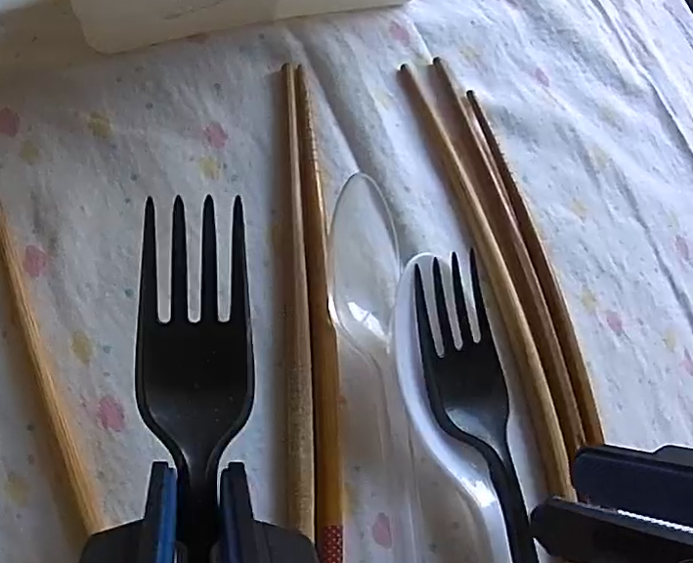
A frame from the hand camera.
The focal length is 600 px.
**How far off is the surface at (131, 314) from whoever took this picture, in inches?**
6.2

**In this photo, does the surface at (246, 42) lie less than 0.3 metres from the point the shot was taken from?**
yes

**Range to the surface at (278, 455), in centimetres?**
15.6

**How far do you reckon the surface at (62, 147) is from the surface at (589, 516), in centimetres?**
17.8

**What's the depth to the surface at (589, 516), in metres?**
0.127

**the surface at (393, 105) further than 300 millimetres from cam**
no

